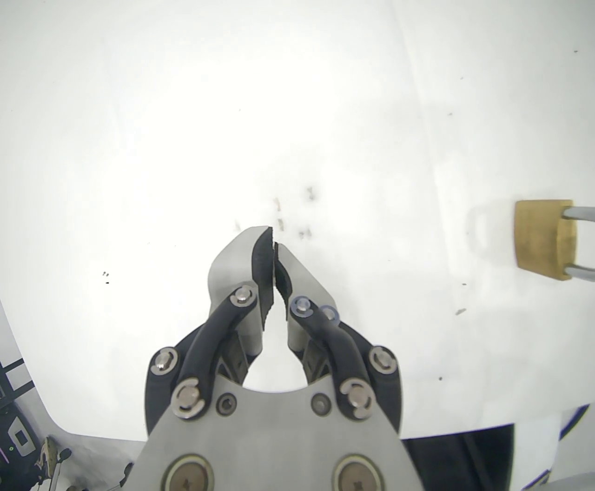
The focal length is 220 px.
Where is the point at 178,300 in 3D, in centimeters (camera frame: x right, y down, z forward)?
(-8.7, 4.4, 18.5)

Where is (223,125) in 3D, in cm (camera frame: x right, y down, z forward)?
(-4.2, -8.9, 15.8)

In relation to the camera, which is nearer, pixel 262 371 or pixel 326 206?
pixel 326 206

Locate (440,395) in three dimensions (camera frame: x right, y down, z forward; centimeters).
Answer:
(12.3, 11.4, 16.2)

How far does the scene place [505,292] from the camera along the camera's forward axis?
0.14 meters

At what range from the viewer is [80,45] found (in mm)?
164

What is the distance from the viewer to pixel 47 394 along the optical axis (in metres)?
0.23

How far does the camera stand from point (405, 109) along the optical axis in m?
0.14

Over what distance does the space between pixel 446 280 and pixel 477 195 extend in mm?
60

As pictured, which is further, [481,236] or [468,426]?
[468,426]

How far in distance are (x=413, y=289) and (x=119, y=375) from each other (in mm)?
274

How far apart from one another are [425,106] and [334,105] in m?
0.06

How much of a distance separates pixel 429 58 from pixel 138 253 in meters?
0.26

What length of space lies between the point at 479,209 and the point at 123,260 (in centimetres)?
27.5

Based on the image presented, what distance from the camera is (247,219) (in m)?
0.17

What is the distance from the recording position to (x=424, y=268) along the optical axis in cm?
15.1

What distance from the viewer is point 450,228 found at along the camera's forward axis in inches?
5.72

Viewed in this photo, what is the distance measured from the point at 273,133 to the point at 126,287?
17.8cm

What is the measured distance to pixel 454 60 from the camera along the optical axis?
0.13m

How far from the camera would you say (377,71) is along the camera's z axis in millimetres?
138

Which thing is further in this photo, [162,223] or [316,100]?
[162,223]
